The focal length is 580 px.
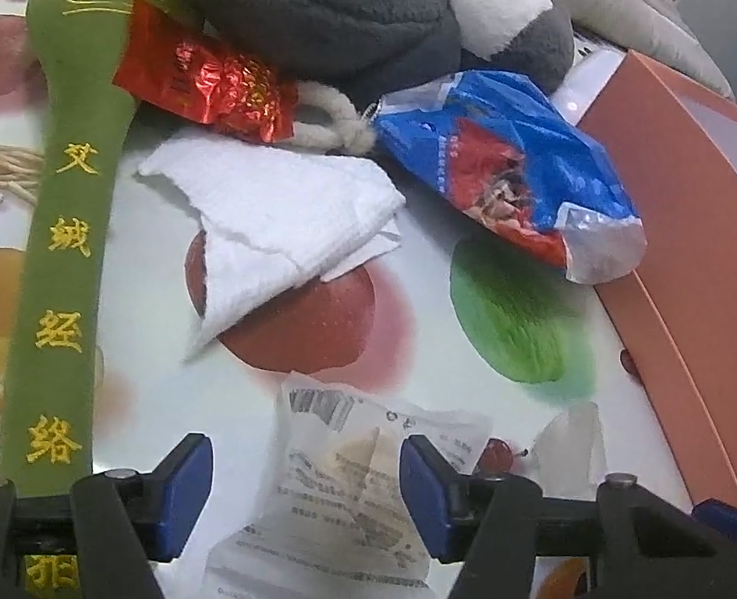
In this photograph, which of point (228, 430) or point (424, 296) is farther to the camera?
point (424, 296)

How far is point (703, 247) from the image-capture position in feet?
0.921

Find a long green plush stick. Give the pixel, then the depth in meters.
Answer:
(64, 260), 0.178 meters

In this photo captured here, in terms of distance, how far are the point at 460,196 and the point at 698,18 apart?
2.049 meters

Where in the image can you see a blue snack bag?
(512,166)

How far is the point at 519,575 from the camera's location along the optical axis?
0.231ft

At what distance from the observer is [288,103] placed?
29.5 cm

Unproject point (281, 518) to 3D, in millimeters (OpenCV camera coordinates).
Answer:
(-29, 75, 189)

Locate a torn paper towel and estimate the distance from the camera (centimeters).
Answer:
(286,213), 25.9 centimeters

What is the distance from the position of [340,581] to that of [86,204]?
163mm

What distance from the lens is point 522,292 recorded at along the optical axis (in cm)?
31.5

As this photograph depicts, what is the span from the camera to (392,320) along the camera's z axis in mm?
264

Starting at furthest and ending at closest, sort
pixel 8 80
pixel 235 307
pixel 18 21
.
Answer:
pixel 18 21 → pixel 8 80 → pixel 235 307

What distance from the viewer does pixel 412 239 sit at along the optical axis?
30.5cm

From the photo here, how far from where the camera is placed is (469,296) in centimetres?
29.4

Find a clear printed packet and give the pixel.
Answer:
(349, 501)

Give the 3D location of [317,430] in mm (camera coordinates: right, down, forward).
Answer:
(-19, 48, 213)

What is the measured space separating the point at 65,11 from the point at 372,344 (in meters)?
0.219

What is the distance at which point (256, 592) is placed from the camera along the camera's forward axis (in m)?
0.171

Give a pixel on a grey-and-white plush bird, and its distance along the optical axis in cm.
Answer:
(349, 2), 27.1 cm

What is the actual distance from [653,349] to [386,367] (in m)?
0.169

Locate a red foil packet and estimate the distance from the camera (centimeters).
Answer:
(208, 84), 27.0 centimeters

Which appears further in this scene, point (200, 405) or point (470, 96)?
point (470, 96)
